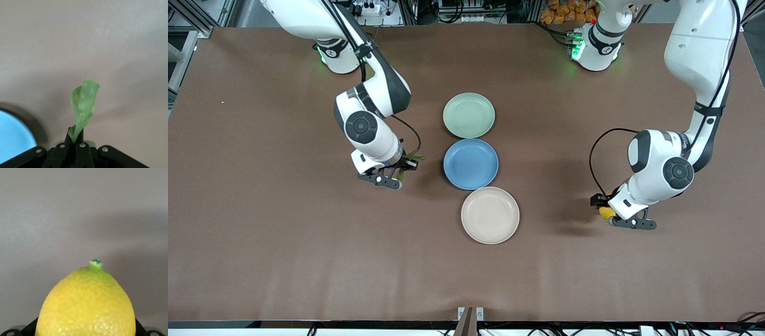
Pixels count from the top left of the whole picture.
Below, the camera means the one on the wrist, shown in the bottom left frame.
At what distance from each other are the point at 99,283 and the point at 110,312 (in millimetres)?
18

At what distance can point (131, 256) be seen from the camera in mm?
217

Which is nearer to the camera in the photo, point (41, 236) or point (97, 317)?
point (97, 317)

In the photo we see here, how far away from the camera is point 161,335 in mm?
104

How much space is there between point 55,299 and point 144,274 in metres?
0.14

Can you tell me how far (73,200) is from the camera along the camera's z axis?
212 millimetres

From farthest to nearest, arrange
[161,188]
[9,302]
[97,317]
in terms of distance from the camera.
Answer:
[9,302]
[161,188]
[97,317]

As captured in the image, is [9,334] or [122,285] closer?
[9,334]

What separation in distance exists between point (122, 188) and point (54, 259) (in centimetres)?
11.6

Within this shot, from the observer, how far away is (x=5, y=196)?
0.22m

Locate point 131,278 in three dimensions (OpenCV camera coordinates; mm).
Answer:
(59, 32, 221)

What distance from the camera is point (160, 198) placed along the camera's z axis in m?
0.21

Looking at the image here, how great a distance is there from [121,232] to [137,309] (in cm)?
9.8

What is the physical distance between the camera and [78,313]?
0.10m

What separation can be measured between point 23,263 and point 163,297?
0.18 metres

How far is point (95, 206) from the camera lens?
212 millimetres

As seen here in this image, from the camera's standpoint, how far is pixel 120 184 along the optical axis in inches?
8.14

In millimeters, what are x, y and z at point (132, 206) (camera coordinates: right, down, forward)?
(57, -54, 209)

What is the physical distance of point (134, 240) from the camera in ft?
0.70

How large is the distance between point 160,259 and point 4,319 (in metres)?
0.21

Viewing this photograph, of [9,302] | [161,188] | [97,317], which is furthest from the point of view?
[9,302]

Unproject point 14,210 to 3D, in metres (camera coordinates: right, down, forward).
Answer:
(-0.080, -0.048, 0.218)

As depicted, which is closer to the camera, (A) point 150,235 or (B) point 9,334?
(B) point 9,334
